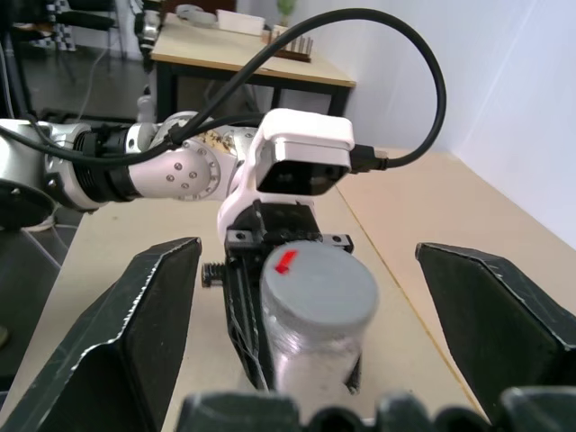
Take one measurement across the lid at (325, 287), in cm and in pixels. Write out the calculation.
Actual size ≈ 4.4 cm
Endpoints: (261, 285), (377, 289)
Size in the image = √((377 - 261)² + (289 - 285)²) = 116 px
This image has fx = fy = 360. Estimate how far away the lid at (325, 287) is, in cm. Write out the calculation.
Distance = focal length × actual size / size in the image = 360 × 4.4 / 116 = 13.7 cm
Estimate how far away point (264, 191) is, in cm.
20.1
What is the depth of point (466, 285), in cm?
8.1
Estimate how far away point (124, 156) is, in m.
0.234
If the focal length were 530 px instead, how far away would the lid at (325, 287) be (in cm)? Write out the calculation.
Distance = focal length × actual size / size in the image = 530 × 4.4 / 116 = 20.1 cm
